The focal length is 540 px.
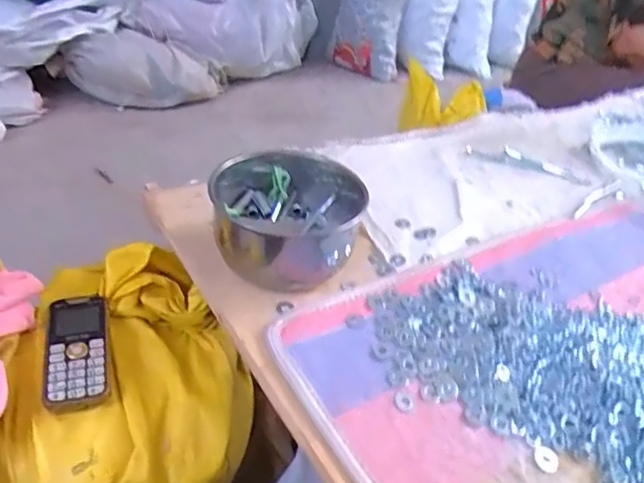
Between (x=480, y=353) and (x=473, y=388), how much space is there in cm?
4.2

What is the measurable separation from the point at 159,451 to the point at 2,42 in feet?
4.32

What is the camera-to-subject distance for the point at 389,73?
2.62 metres

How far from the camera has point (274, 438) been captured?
2.019 ft

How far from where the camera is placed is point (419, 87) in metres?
1.35

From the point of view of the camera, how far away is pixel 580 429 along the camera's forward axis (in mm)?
462

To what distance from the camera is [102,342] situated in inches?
20.78

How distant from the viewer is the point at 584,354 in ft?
1.66

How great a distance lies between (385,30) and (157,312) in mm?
2525

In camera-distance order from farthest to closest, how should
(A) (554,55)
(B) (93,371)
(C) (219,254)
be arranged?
1. (A) (554,55)
2. (C) (219,254)
3. (B) (93,371)

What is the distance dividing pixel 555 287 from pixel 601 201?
0.851 feet

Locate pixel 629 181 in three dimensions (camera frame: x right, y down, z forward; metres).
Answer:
(0.495, -0.096, 0.872)

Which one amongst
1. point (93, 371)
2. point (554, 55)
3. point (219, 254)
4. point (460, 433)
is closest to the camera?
point (460, 433)

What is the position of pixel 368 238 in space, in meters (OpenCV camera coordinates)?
(0.058, -0.004, 0.676)

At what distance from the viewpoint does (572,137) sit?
98.6 centimetres

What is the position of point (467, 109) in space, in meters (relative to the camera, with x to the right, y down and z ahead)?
(0.337, -0.306, 1.259)

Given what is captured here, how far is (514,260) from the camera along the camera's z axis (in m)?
0.67

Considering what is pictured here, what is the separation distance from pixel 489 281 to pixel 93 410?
43.5cm

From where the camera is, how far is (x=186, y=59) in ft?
6.22

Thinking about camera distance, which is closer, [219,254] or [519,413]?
[519,413]

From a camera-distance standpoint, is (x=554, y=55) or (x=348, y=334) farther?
(x=554, y=55)

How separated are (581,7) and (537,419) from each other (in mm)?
1681

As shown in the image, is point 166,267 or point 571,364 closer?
point 571,364
